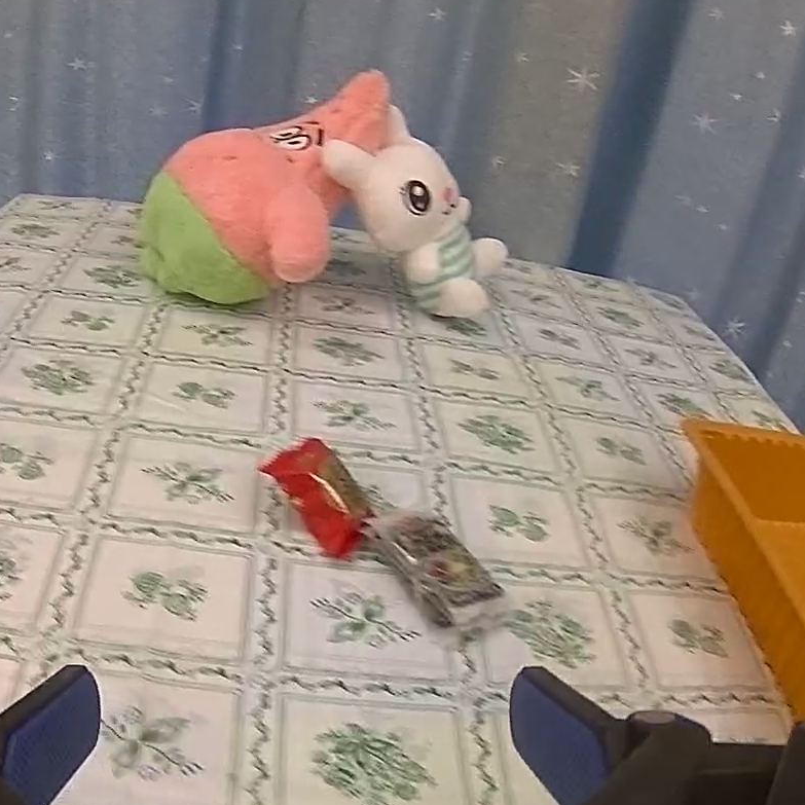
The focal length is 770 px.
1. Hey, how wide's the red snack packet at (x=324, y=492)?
Around 0.033 meters.
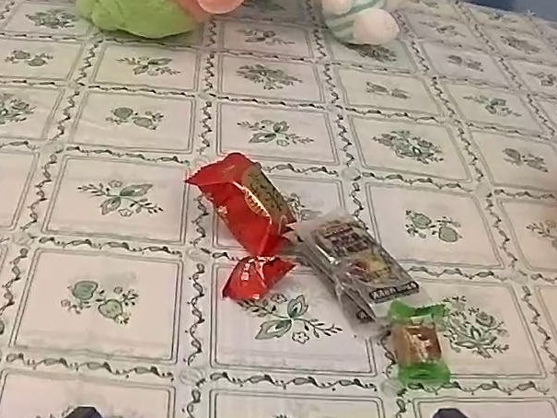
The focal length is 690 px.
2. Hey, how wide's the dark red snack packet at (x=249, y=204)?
Around 0.035 meters.
